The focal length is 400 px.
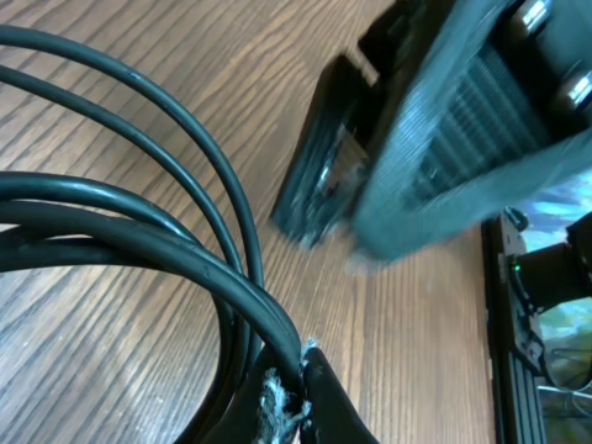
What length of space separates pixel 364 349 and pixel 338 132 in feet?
0.562

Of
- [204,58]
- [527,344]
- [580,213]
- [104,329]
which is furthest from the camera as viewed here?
[580,213]

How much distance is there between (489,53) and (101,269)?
163mm

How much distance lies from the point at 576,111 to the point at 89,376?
0.590 ft

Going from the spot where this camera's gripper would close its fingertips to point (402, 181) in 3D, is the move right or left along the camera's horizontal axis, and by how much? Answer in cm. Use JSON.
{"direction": "right", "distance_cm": 2.4}

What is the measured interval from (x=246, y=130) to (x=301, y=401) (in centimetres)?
22.2

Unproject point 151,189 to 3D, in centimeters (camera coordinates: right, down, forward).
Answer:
(-7.4, -1.7, 20.5)

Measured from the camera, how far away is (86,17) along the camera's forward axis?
215mm

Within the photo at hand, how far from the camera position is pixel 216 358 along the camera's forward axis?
0.636 feet

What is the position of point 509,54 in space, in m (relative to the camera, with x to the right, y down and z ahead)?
(0.051, -0.040, 0.095)

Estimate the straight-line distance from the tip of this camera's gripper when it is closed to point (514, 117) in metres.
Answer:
0.082

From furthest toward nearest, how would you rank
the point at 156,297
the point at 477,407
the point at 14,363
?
the point at 477,407 > the point at 156,297 > the point at 14,363

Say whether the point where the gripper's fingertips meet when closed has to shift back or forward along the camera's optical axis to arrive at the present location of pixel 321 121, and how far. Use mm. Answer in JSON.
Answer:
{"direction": "forward", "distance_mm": 59}

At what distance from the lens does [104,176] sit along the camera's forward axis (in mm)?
189

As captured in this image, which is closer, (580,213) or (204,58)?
(204,58)

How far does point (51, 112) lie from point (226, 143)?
0.098 meters

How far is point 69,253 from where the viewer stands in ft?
0.228

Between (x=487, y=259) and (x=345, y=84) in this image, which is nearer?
(x=345, y=84)

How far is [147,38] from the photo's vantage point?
240 millimetres

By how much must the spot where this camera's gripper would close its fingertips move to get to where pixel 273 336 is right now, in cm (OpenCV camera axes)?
(-0.4, -1.3, -2.1)

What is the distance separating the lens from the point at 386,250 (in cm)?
9.1

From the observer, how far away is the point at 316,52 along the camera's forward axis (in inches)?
15.20

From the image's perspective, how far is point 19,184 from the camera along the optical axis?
6.8cm

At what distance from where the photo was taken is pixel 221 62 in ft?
0.922

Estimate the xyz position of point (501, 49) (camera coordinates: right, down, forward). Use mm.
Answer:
(49, -41, 95)

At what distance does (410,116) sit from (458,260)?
38.5cm

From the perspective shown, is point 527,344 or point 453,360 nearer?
point 453,360
